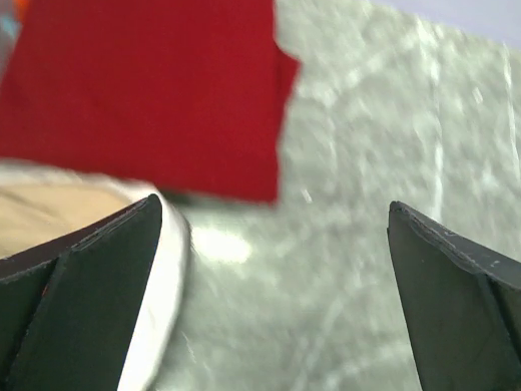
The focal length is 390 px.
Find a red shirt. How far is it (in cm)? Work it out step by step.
Location: (141, 79)
Opposite edges: (12, 53), (287, 99)
Apparent size = sqrt((287 - 12)^2 + (99 - 53)^2) = 279 px
Real size: about 26.7 cm
Distance from the camera = focal length * real size / apparent size = 390 * 26.7 / 279 = 37.3 cm
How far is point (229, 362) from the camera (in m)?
0.36
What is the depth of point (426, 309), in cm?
10.8
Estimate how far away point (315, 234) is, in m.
0.41
